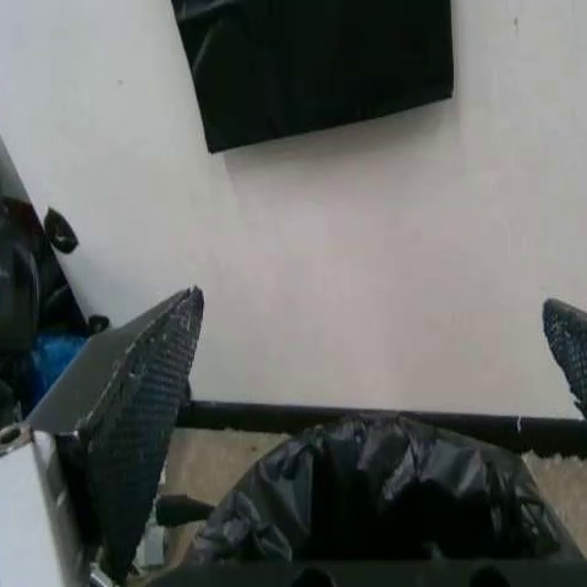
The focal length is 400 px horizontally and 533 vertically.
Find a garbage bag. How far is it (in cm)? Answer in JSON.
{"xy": [281, 67], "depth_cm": 45.0}
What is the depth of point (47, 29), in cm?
55.4
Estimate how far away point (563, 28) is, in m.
0.374
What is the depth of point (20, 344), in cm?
62.5
